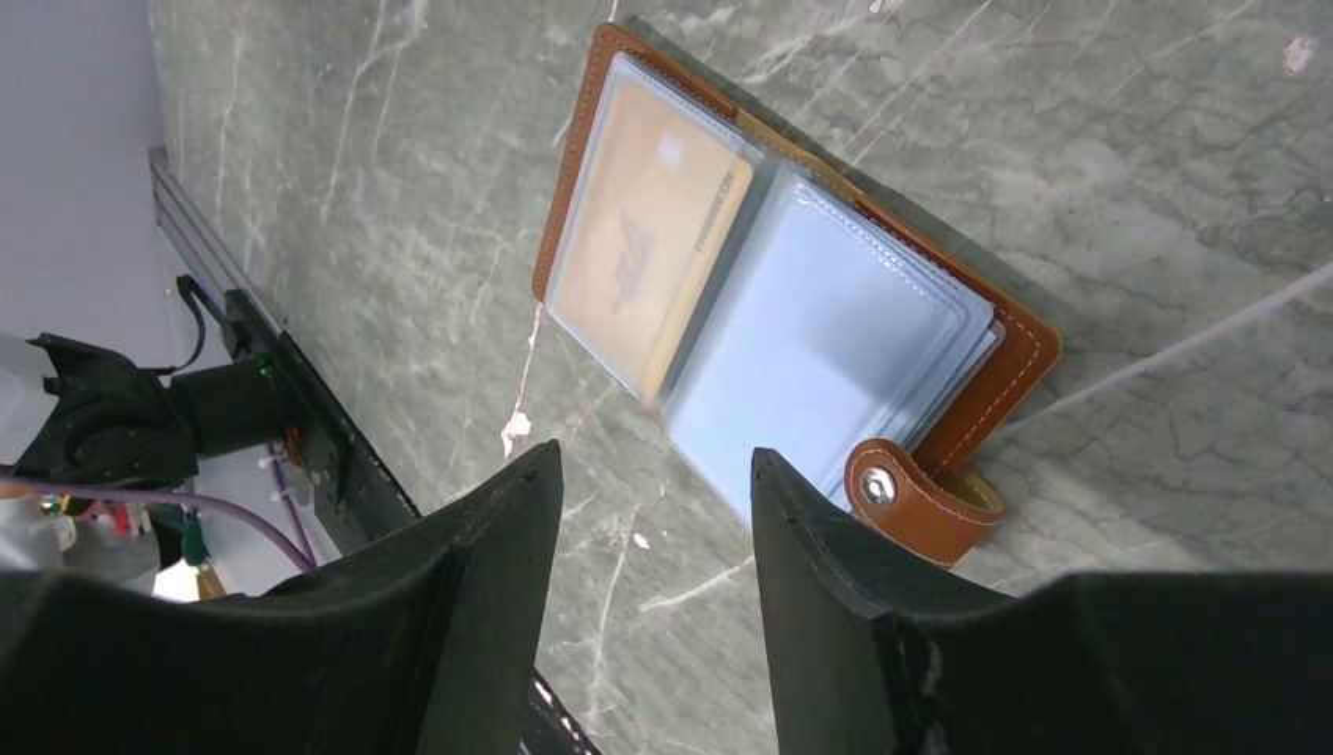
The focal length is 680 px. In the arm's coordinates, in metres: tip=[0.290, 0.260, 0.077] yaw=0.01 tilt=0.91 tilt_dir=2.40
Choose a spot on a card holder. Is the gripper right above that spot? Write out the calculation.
Card holder: pixel (890, 417)
Where the gripper would land: (792, 401)
Offset right in the image ≈ 0.029 m
Offset up in the image ≈ 0.003 m
Image right, in the arm's axes = (cos(yaw), sin(yaw)) = (cos(0.01), sin(0.01)) = (1.000, 0.010)
Image up, in the arm's axes = (-sin(yaw), cos(yaw)) = (-0.010, 1.000)
Move = offset right · image right + offset up · image up = 0.029 · (1.000, 0.010) + 0.003 · (-0.010, 1.000) = (0.029, 0.003) m
Target = tip + move = (0.290, 0.260) + (0.029, 0.003) = (0.319, 0.263) m
Distance to move = √(0.029² + 0.003²) = 0.029 m
Lined up (within 0.02 m)? 0.029 ≥ 0.02, so no
